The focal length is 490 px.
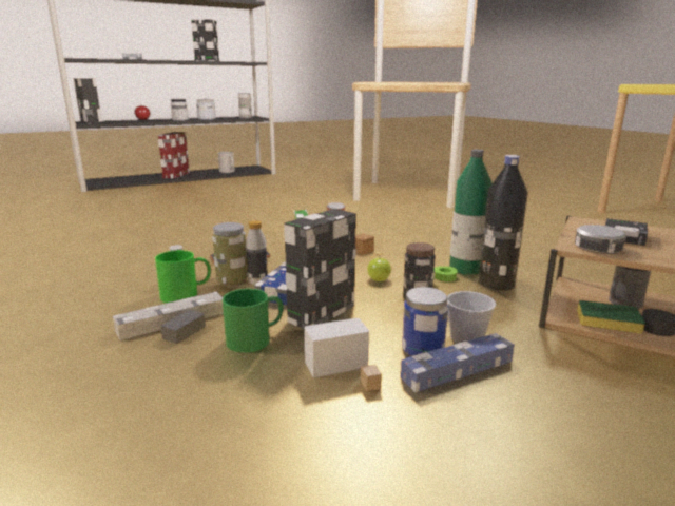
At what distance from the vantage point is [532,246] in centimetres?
147.9

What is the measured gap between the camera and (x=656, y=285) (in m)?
1.20

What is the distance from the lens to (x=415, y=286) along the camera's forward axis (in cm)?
107.2

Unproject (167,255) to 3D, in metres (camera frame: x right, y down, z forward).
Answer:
(-0.392, 0.006, 1.126)

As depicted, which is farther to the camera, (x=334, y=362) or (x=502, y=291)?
(x=502, y=291)

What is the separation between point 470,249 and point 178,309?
2.342 ft

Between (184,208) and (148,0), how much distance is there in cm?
103.6

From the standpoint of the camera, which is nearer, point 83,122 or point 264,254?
point 264,254

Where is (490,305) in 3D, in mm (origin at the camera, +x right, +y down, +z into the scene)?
(292, 99, 930)

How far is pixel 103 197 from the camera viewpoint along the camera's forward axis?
6.731ft

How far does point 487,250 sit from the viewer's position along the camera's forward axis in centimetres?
115.6

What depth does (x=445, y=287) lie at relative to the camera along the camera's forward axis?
118.4 cm

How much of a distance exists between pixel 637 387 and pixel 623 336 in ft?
0.52

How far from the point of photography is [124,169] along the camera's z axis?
8.833 ft

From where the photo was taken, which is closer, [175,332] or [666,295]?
[175,332]

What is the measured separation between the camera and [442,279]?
1218mm

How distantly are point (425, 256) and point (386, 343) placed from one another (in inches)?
8.81

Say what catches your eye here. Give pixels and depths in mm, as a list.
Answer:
- can (600, 239): 910 mm
- jar (419, 267): 1055 mm
- block (336, 347): 819 mm
- sponge (610, 316): 957 mm
